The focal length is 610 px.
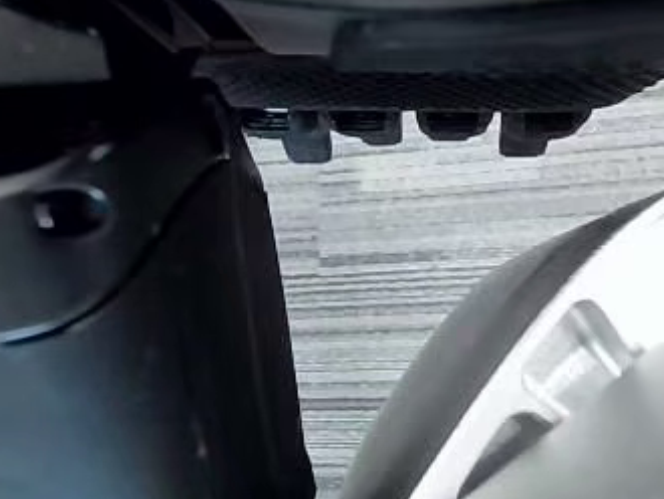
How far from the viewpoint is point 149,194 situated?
0.157 feet

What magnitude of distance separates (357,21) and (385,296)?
54.2cm

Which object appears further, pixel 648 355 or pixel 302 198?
pixel 302 198

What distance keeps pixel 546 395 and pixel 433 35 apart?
3.8 centimetres

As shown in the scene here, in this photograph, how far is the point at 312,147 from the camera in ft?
0.37

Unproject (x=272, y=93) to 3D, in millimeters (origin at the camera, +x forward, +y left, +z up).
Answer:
(75, 7, 19)

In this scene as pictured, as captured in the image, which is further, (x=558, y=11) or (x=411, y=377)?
(x=411, y=377)

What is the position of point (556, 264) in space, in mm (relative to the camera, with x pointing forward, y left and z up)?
(71, -27, -2)

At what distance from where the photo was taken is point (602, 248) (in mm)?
66

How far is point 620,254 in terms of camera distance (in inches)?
2.59

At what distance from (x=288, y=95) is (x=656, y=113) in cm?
55.4

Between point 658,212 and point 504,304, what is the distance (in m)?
0.02

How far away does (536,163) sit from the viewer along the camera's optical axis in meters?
0.56

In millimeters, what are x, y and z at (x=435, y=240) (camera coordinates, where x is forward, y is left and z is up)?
(581, -100, 8)

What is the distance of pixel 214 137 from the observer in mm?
58

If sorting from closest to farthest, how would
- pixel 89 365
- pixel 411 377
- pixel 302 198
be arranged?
pixel 89 365 → pixel 411 377 → pixel 302 198

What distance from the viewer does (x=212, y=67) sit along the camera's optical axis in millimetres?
61

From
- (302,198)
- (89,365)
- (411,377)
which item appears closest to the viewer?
(89,365)

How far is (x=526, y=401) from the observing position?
0.203 feet

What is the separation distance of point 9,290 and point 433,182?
0.56 meters

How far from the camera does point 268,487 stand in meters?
0.07

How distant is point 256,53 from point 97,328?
3.1 centimetres

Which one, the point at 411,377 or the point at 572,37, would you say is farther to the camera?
the point at 411,377
